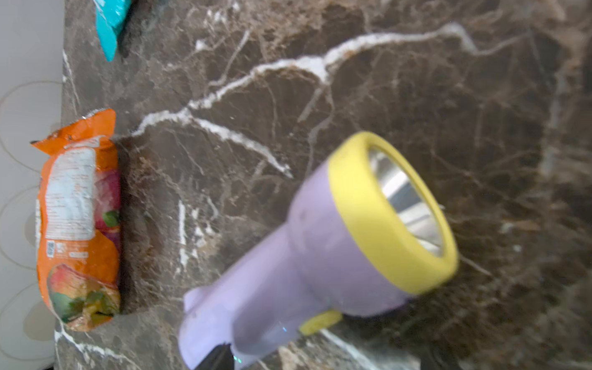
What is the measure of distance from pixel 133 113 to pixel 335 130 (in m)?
0.175

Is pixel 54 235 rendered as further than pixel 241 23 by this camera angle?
Yes

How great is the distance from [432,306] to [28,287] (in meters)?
0.468

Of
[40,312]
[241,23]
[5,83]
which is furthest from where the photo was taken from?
[40,312]

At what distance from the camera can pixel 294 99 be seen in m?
0.134

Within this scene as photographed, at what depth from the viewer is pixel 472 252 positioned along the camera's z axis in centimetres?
8.7

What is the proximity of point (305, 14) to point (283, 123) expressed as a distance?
0.151 feet

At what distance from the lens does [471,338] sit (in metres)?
0.086

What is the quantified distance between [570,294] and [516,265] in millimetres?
14

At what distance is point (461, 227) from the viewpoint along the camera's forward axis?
0.089 m

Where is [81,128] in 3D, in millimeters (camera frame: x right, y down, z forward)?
(-162, -40, 236)

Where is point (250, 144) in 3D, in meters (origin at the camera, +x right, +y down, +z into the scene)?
(-0.023, -0.019, 0.151)

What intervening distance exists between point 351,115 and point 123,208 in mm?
203

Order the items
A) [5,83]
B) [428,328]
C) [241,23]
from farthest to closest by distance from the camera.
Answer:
[5,83] → [241,23] → [428,328]

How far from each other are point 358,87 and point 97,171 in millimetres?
195

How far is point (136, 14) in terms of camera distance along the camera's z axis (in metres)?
0.223

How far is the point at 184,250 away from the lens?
186mm

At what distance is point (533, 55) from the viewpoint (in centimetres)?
7.9

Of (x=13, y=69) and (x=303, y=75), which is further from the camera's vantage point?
(x=13, y=69)

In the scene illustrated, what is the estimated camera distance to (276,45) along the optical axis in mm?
141

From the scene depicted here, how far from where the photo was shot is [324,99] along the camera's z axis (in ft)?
0.406

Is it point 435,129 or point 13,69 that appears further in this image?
point 13,69

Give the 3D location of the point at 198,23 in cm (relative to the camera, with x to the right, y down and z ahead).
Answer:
(-5.7, -8.9, 17.9)
